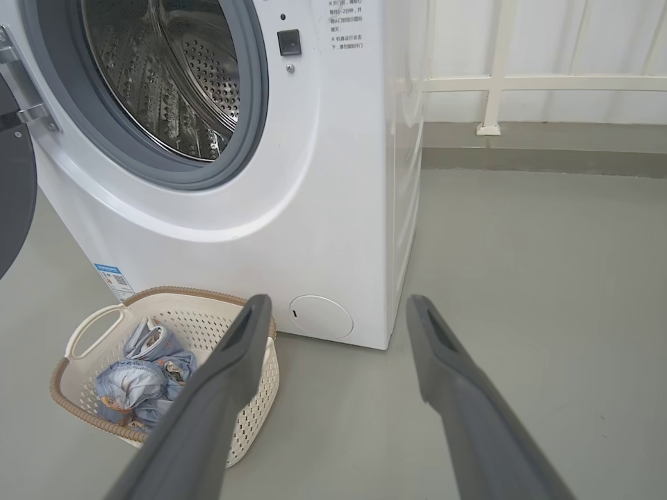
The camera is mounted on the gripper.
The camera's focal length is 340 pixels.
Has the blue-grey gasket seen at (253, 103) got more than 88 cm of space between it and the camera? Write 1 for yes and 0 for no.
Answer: 0
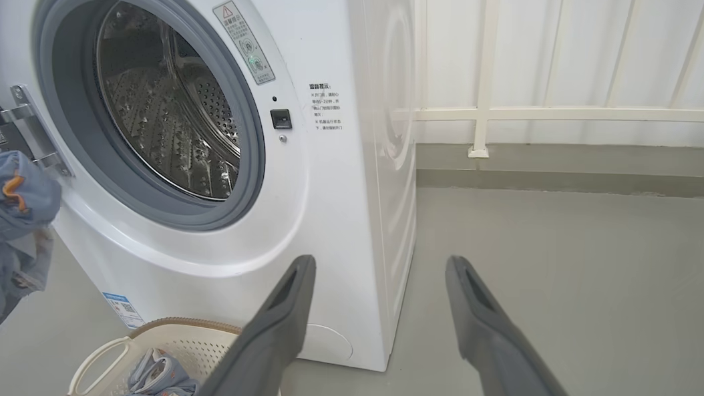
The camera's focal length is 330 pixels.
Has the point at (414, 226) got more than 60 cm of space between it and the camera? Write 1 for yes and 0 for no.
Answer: 1
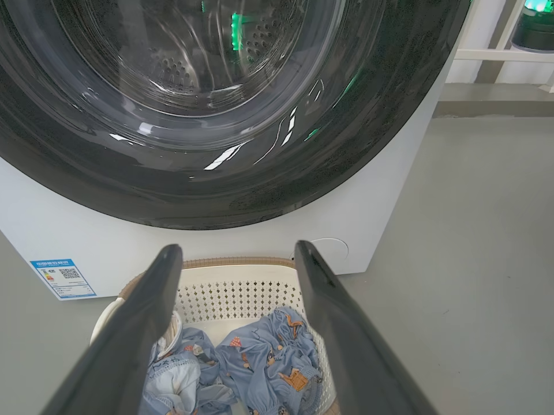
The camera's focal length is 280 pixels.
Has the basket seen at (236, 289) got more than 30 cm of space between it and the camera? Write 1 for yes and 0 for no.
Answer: 1
